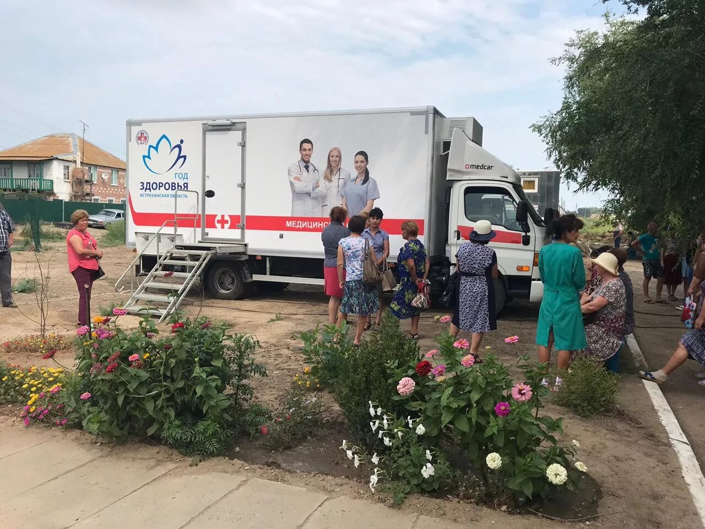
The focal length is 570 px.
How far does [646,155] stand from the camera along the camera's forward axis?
641 centimetres

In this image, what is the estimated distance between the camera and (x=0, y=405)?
16.2ft

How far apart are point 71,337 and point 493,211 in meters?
6.59

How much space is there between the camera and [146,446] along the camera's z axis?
4086 mm

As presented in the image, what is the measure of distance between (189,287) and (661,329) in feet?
26.0

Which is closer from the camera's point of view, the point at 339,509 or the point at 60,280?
the point at 339,509

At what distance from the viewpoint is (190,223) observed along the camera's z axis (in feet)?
35.7

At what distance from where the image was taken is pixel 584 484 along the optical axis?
12.0 feet

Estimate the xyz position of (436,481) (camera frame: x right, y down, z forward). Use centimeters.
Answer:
(50, 129, 340)

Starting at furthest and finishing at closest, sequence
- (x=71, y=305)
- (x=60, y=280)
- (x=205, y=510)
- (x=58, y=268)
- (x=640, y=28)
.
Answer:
(x=58, y=268) > (x=60, y=280) > (x=71, y=305) > (x=640, y=28) > (x=205, y=510)

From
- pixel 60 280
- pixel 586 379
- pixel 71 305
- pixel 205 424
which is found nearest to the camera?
pixel 205 424

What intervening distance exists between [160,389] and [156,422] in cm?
26

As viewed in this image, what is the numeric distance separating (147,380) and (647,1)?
6.86m

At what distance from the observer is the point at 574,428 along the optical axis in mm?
4609

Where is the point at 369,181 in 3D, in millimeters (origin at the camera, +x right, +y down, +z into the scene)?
(288, -1419, 9750)

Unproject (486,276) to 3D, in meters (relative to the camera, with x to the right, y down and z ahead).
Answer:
(1.48, 0.13, 6.31)

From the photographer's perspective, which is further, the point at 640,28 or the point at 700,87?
the point at 640,28

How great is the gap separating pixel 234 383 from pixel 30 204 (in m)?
31.8

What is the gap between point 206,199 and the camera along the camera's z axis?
1076cm

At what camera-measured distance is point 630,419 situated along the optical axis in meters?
4.95

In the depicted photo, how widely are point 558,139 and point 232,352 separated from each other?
16855mm

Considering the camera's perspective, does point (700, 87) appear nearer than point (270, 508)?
No

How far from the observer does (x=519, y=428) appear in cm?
322
